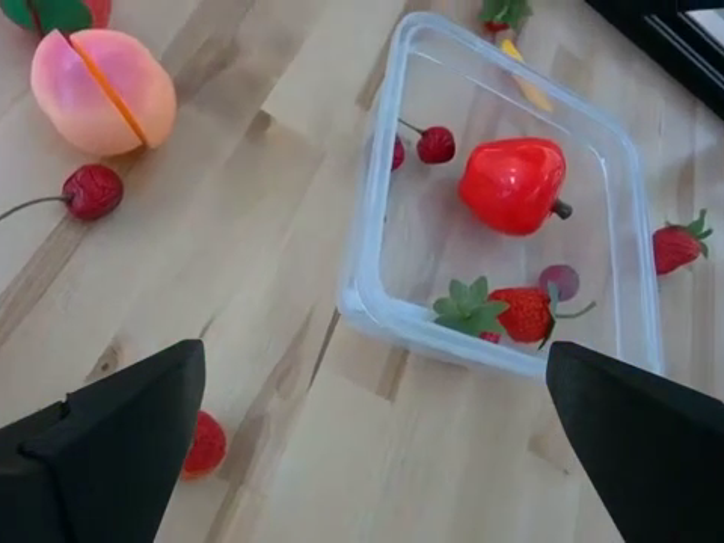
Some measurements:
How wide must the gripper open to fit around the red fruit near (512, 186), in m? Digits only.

0.053

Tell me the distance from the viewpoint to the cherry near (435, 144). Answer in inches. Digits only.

11.3

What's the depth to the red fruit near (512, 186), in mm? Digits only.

271

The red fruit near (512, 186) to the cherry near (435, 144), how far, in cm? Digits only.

5.1

